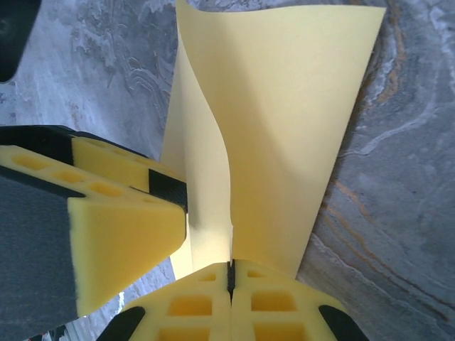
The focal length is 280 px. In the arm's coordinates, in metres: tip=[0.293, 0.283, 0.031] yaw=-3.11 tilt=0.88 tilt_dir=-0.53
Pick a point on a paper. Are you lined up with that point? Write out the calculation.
Paper: pixel (284, 106)
Where the gripper would land, going straight down: (257, 265)
Gap right in the picture ≈ 0.014 m
Gap up in the picture ≈ 0.057 m
Picture right, in the arm's axes = (cos(yaw), sin(yaw)) = (cos(-3.11), sin(-3.11)) = (-1.000, -0.032)
Picture up, in the arm's axes = (-sin(yaw), cos(yaw)) = (0.032, -1.000)
Move = gap right × picture right + gap up × picture up = 0.014 × (-1.000, -0.032) + 0.057 × (0.032, -1.000) = (-0.012, -0.057) m
New position = tip + move = (0.293, 0.283) + (-0.012, -0.057) = (0.281, 0.226) m
Length of the move = √((-0.012)² + (-0.057)²) = 0.058 m
Lined up (within 0.02 m)? 0.058 ≥ 0.02, so no
